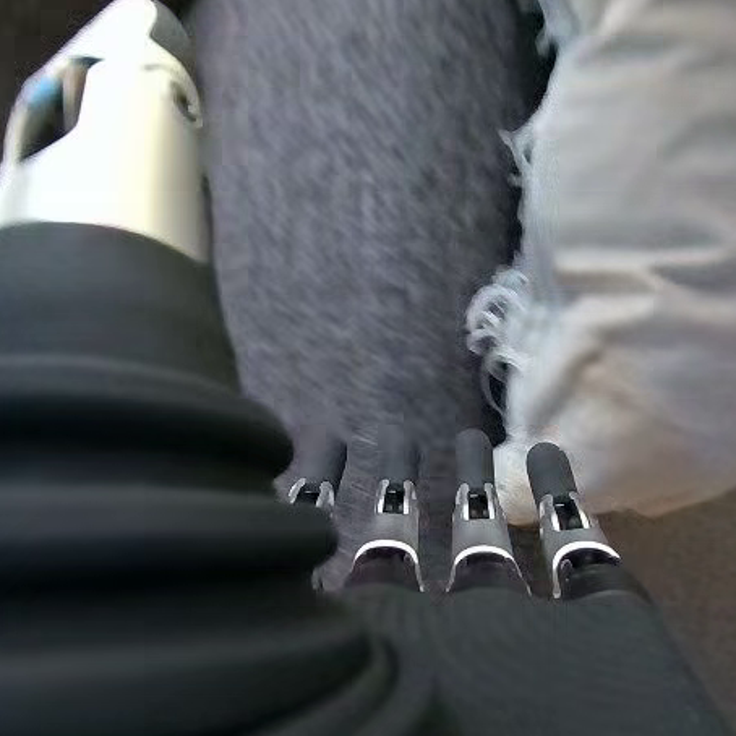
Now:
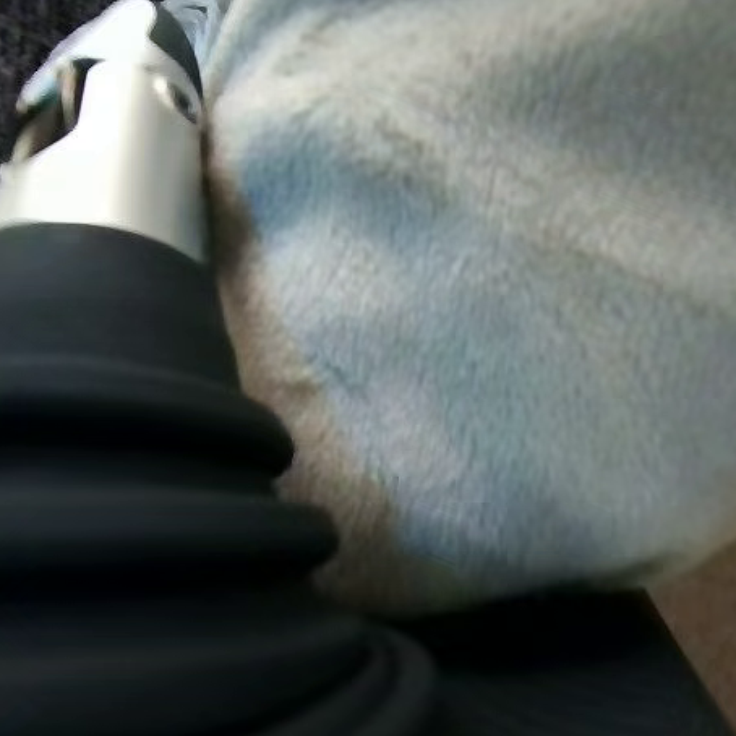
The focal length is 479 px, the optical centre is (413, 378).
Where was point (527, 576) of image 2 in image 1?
[642, 466]
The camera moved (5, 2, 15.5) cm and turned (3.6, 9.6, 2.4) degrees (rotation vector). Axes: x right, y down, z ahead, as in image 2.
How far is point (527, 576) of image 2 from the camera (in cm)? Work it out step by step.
Match in image 1: (642, 466)
Lens distortion: small
Corrected for the turn = (642, 466) rotated by (-3.6, -9.6, -2.4) degrees = (556, 483)
Parallax in y = 483 - 576 = -93 px
Pixels from centre = 483 - 378 = 105 px
Depth = (focal length × move down - pixels from centre × move ahead) / parallax = (479 × 2 - 105 × 15.5) / (-93) = (958 - 1627.5) / (-93) = -669.5 / (-93) = 7.2 cm
